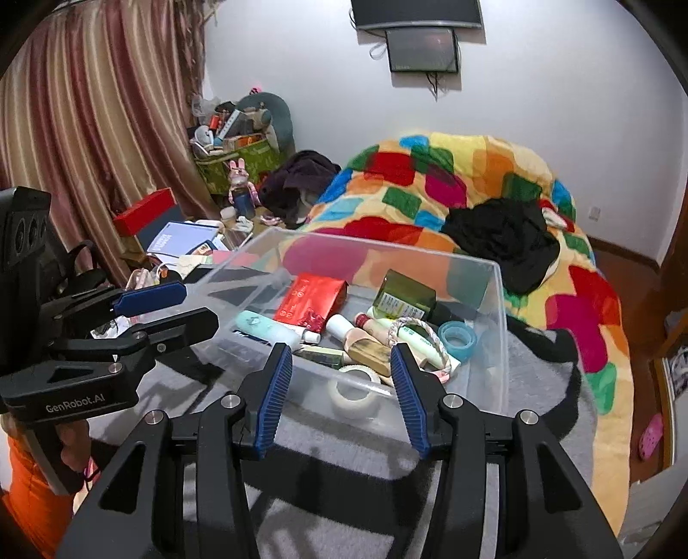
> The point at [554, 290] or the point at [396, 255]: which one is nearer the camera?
point at [396, 255]
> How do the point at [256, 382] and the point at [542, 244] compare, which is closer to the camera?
point at [256, 382]
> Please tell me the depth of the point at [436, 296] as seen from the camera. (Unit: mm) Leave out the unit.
264
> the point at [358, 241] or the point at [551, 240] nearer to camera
point at [358, 241]
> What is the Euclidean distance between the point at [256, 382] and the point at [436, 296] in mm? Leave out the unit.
222
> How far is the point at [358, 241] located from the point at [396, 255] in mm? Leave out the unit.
41
